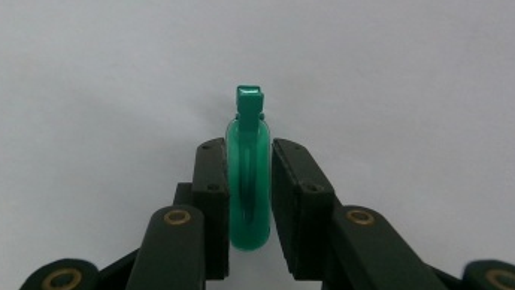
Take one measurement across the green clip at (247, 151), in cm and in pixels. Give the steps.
True span: about 4.9 cm
Endpoints: (246, 85), (250, 250)
Span in pixels = sqrt((250 - 246)^2 + (250 - 85)^2) = 165 px
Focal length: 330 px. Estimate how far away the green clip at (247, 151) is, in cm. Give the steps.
Distance = focal length * true span / span in pixels = 330 * 4.9 / 165 = 9.8 cm
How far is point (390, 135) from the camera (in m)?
0.13
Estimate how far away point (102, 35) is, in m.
0.13
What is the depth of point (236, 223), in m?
0.10
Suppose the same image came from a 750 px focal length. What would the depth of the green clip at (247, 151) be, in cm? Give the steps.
Distance = focal length * true span / span in pixels = 750 * 4.9 / 165 = 22.3 cm
